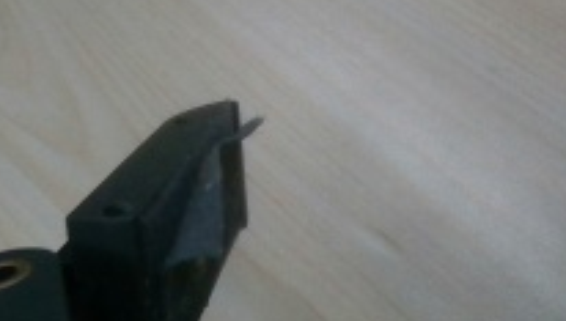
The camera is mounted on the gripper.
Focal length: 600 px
the spot at (x=350, y=78) camera distance ... 15.0 cm
distance camera to the spot at (x=281, y=204) ... 14.1 cm
depth of the spot at (x=136, y=97) ... 16.4 cm
the spot at (x=479, y=289) or the spot at (x=182, y=187) in front ... the spot at (x=182, y=187)
